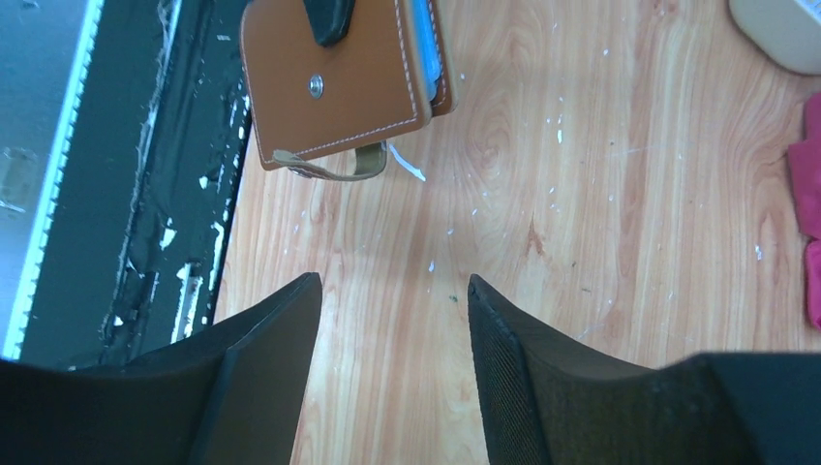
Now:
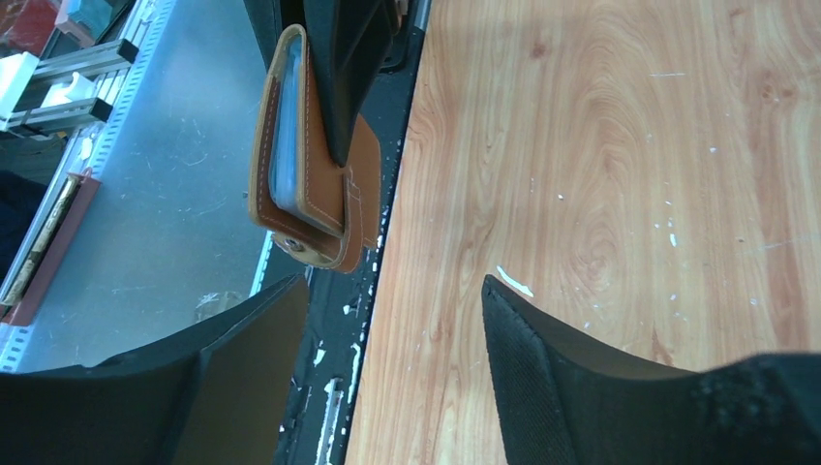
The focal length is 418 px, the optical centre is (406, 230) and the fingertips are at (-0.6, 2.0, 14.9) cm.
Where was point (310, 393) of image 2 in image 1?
[157, 281]
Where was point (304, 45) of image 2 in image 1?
out of view
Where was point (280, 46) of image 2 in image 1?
out of view
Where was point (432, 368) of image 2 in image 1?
[312, 252]
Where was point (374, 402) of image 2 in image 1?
[242, 288]
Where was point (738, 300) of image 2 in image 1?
[600, 196]
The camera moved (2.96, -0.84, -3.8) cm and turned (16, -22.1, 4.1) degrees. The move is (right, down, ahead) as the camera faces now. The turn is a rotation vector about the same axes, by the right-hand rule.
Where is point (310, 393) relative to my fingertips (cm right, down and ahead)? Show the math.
Same point in image 1: (157, 281)
Lens distortion: small
Without the rotation = (157, 281) rotated by (-16, 22.1, -4.1) degrees = (340, 404)
Shift in x = 340 - 310 = 30 px
Pixels from centre = 340 - 406 = -66 px
Depth = (focal length * move right - pixels from centre * move ahead) / shift = (418 * 2.96 - (-66) * (-3.8)) / 30 = (1237.28 - 250.8) / 30 = 986.48 / 30 = 32.9 cm
Right of the camera ~ -7.7 cm
Down from the camera ~ 13.0 cm
From the fingertips = (right, down, depth) - fingertips = (-7.7, 13.0, 32.9) - (-0.6, 2.0, 14.9) = (-7.1, 11.0, 18.0) cm
Would closing now pinch that exact spot? no
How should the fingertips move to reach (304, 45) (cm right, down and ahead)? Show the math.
Same point in image 1: out of view, so can't triangulate
Depth ~ 15.9 cm
Right of the camera = (x - centre x) * depth / focal length = (304 - 406) * 15.9 / 418 = -3.9 cm
Down from the camera = (y - centre y) * depth / focal length = (45 - 230) * 15.9 / 418 = -7.0 cm
From the fingertips = (right, down, depth) - fingertips = (-3.9, -7.0, 15.9) - (-0.6, 2.0, 14.9) = (-3.3, -9.0, 1.0) cm
Would closing now pinch that exact spot? no
